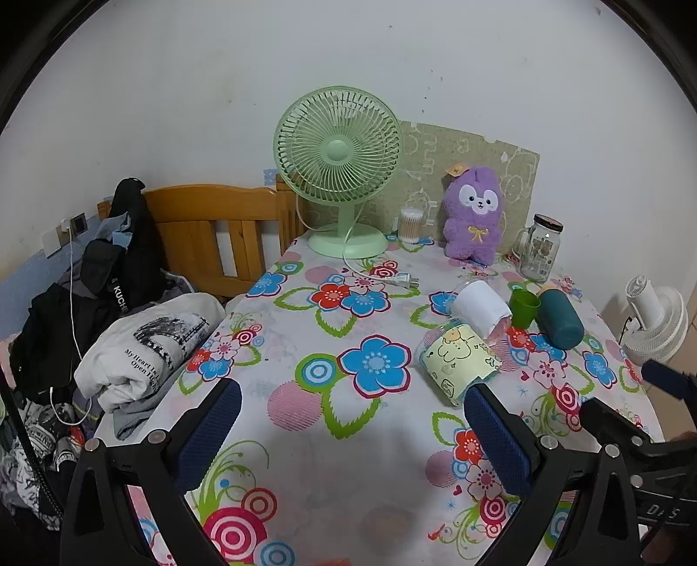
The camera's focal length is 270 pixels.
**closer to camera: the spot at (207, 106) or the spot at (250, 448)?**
the spot at (250, 448)

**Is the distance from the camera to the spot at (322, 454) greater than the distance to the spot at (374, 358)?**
no

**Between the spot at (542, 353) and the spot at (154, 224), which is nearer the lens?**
the spot at (542, 353)

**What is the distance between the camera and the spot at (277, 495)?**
around 6.8 inches

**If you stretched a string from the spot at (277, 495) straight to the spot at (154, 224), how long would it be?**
around 35.3 inches

